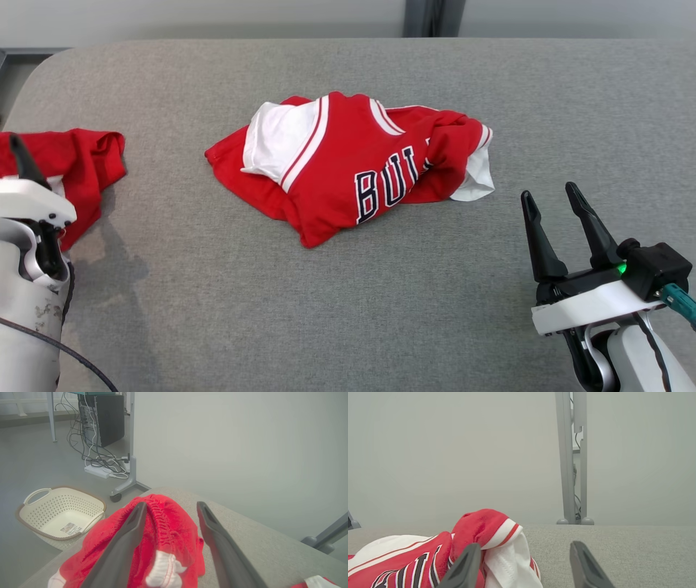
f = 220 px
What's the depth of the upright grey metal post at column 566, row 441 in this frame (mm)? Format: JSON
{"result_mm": 623}
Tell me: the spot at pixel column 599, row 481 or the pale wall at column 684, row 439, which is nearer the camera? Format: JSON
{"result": "pale wall at column 684, row 439"}
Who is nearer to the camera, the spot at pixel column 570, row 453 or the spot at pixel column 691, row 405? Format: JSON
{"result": "spot at pixel column 691, row 405"}
